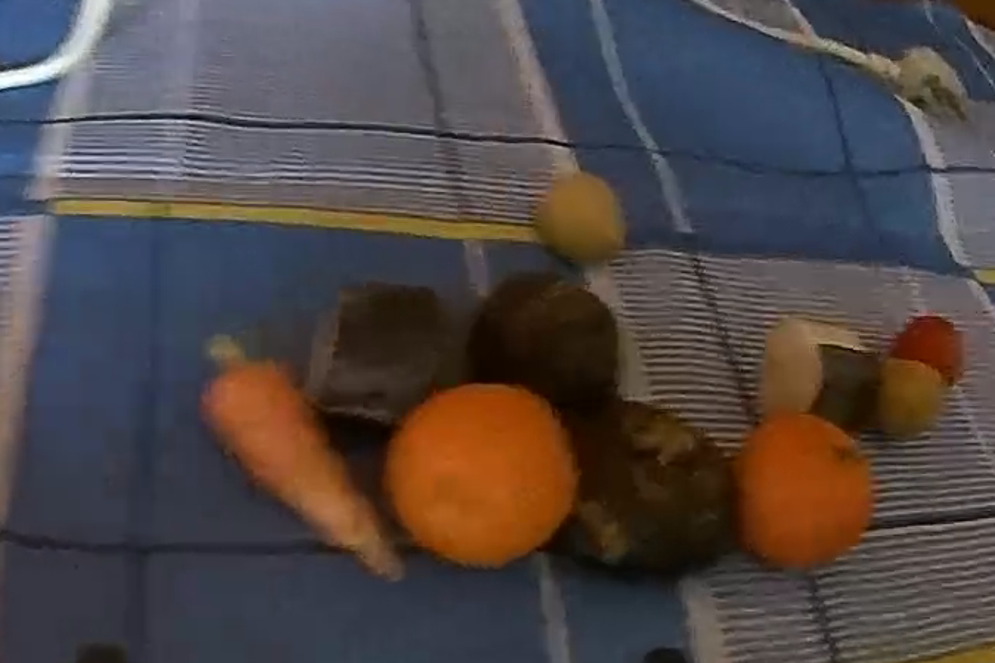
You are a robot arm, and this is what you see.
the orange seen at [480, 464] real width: 4 cm
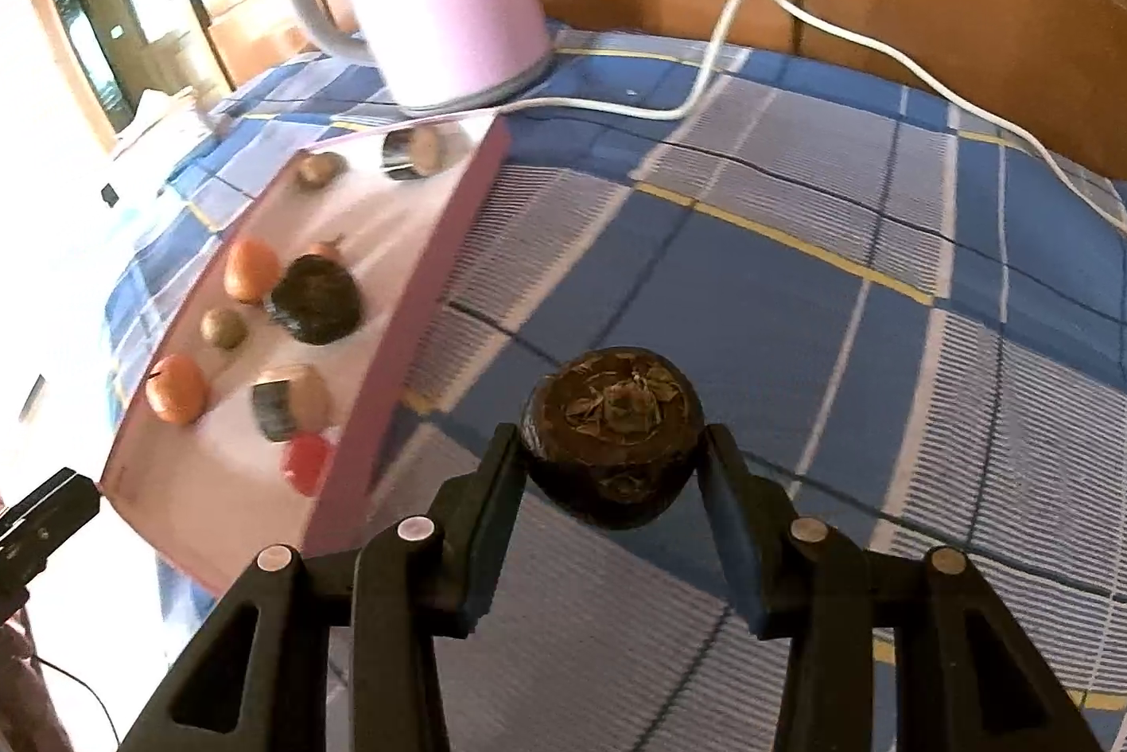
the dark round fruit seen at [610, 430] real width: 4 cm
